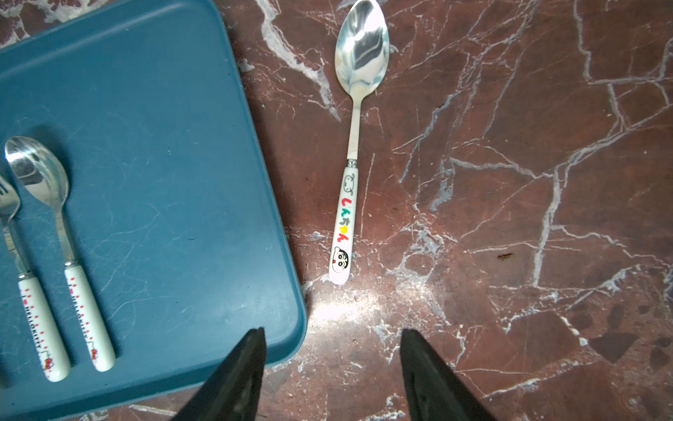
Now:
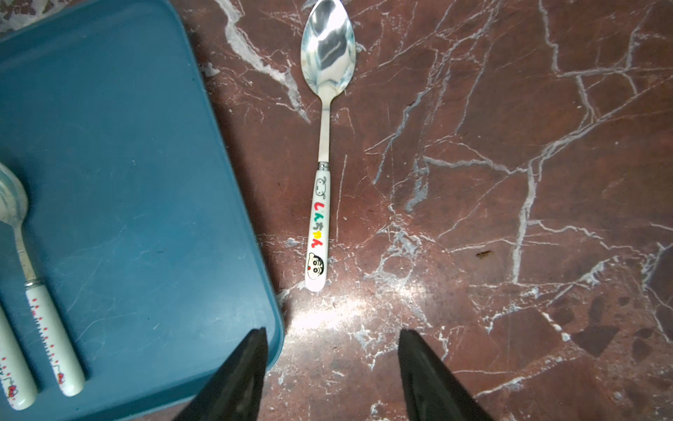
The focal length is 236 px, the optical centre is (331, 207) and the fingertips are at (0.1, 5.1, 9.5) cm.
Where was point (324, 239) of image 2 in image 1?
[349, 234]
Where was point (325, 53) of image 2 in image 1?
[360, 53]
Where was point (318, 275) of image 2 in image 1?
[342, 268]
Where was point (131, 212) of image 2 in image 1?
[165, 200]
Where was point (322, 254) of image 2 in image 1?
[347, 249]
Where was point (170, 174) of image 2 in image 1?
[203, 165]
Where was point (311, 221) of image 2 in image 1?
[338, 216]
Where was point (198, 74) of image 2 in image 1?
[236, 69]
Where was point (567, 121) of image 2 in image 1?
[596, 129]
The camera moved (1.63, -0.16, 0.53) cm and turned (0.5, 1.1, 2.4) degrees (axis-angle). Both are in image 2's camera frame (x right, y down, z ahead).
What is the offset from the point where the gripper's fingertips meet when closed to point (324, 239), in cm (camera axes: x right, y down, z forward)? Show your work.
Same point in image 1: (349, 234)
Lens distortion: small
Without the rotation = (349, 234) rotated by (-0.5, -1.1, -2.4) degrees = (346, 235)
Shift in x = 346 - 324 = 22 px
Pixels from centre = 346 - 331 = 15 px
Depth = (focal length * move right - pixels from centre * move ahead) / shift = (236 * 1.63 - 15 * 0.53) / 22 = (384.68 - 7.95) / 22 = 376.73 / 22 = 17.1 cm
Right of the camera: about -0.5 cm
Down from the camera: about 2.1 cm
Offset = (right, down, depth) - fingertips = (-0.5, 2.1, 17.1) - (0.1, 5.1, 9.5) = (-0.6, -3.0, 7.6) cm
Between the fingers? no
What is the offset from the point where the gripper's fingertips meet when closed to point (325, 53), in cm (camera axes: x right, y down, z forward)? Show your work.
Same point in image 1: (360, 53)
Lens distortion: small
Without the rotation = (360, 53) rotated by (-0.5, -1.1, -2.4) degrees = (349, 55)
Shift in x = 349 - 325 = 24 px
Pixels from centre = 349 - 331 = 18 px
Depth = (focal length * move right - pixels from centre * move ahead) / shift = (236 * 1.63 - 18 * 0.53) / 24 = (384.68 - 9.54) / 24 = 375.14 / 24 = 15.6 cm
Right of the camera: about -0.4 cm
Down from the camera: about -9.5 cm
Offset = (right, down, depth) - fingertips = (-0.4, -9.5, 15.6) - (0.1, 5.1, 9.5) = (-0.5, -14.6, 6.1) cm
Between the fingers? no
